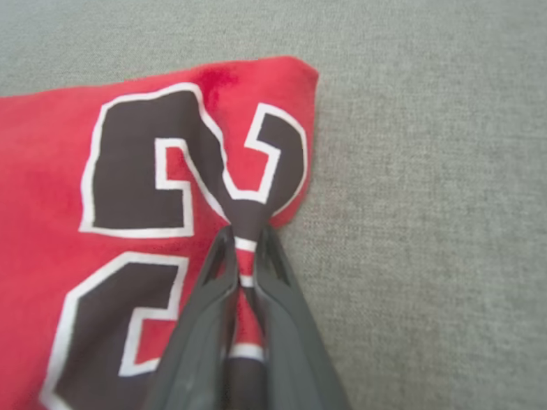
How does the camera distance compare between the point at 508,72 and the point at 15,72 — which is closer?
the point at 508,72

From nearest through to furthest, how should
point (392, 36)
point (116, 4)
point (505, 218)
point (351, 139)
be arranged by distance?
point (505, 218), point (351, 139), point (392, 36), point (116, 4)

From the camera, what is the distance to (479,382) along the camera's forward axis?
0.254 ft

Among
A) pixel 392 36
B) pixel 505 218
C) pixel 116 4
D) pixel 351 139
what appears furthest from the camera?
pixel 116 4

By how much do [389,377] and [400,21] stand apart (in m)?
0.149

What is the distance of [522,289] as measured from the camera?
8.6 cm

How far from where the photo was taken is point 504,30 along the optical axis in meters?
0.143

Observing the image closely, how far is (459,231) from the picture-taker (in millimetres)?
97

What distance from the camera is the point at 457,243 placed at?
96mm

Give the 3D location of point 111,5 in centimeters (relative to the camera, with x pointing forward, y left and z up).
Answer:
(23.3, 11.0, 13.5)

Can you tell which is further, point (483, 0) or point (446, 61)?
point (483, 0)

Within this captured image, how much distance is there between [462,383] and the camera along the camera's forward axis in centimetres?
7.8

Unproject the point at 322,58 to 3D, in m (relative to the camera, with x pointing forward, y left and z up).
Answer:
(0.151, -0.021, 0.063)

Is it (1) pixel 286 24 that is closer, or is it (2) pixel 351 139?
(2) pixel 351 139

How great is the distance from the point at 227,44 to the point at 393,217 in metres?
0.122

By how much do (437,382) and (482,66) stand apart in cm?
11.5

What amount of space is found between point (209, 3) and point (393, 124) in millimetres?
147

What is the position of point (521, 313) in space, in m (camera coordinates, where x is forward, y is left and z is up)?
(0.084, -0.061, -0.027)

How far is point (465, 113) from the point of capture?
0.120 m

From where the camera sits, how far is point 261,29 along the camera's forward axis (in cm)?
17.5

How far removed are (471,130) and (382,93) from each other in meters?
0.034

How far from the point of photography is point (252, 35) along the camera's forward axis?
0.568 ft

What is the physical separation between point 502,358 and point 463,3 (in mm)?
153
